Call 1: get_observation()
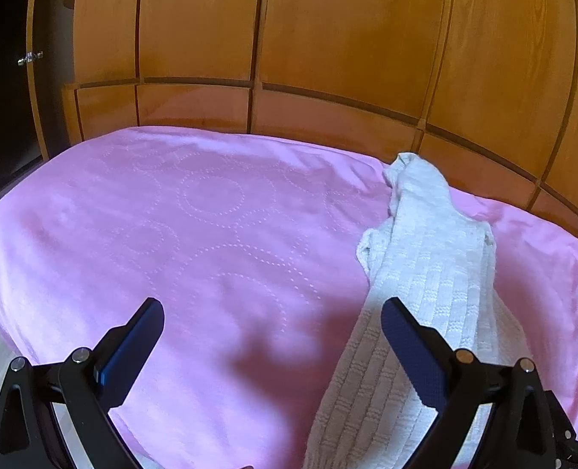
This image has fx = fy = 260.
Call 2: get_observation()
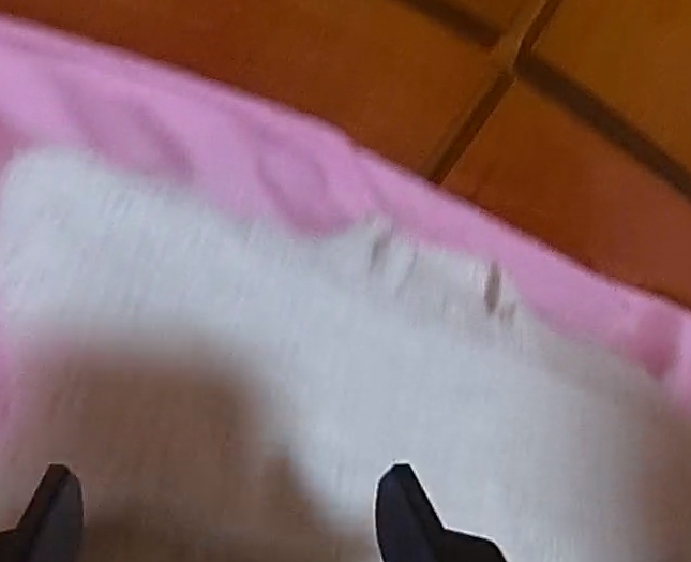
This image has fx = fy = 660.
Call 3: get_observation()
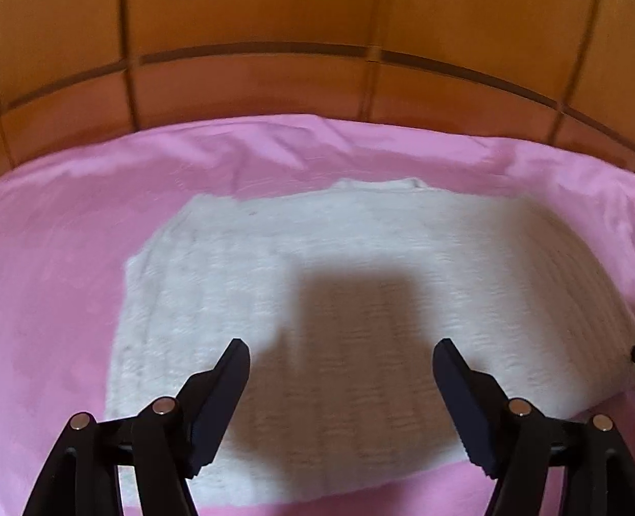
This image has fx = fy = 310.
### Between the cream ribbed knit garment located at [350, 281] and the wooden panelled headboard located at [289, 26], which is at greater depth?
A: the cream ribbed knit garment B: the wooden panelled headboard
B

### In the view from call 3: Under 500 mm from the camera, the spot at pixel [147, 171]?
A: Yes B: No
A

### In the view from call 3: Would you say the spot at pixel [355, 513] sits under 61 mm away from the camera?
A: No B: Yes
A

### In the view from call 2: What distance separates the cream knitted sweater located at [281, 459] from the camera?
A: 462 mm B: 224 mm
B

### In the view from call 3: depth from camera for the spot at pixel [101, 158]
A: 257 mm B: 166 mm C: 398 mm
C

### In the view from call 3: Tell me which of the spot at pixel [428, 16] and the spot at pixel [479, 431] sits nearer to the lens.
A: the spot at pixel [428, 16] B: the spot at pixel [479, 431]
B

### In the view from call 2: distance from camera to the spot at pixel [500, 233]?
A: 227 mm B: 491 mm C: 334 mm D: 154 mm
B

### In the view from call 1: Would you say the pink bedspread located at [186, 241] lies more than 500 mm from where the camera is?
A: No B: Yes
A

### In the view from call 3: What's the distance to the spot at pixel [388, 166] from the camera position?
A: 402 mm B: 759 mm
A

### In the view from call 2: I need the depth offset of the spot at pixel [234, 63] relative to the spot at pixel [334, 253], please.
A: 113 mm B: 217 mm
A

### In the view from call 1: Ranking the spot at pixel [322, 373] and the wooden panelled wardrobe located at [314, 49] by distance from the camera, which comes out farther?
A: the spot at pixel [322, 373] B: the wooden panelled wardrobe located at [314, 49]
B

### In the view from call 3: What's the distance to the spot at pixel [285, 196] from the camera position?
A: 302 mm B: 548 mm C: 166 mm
A

